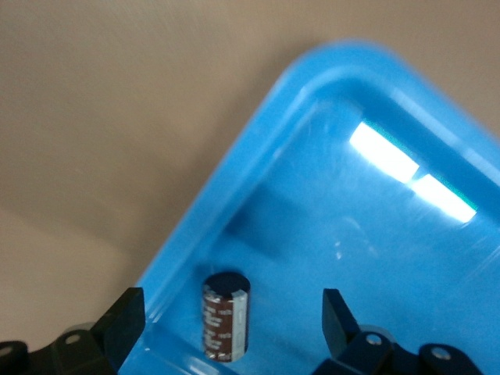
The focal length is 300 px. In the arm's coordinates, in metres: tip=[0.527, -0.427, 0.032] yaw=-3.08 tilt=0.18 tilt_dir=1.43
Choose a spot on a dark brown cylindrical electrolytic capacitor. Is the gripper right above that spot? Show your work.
Dark brown cylindrical electrolytic capacitor: at (226, 289)
Spot straight below the gripper: (234, 301)
Offset right in the image ~ -0.005 m
Offset up in the image ~ 0.002 m
Image right, in the arm's axes = (cos(yaw), sin(yaw)) = (cos(-3.08), sin(-3.08)) = (-0.998, -0.062)
Image up, in the arm's axes = (-sin(yaw), cos(yaw)) = (0.062, -0.998)
Move = offset right * image right + offset up * image up = -0.005 * (-0.998, -0.062) + 0.002 * (0.062, -0.998) = (0.005, -0.002) m
Target = tip + move = (0.527, -0.427) + (0.005, -0.002) = (0.532, -0.429) m
Distance to move = sqrt(0.005**2 + (-0.002)**2) = 0.005 m
Lined up (within 0.02 m)? 0.005 < 0.02, so yes
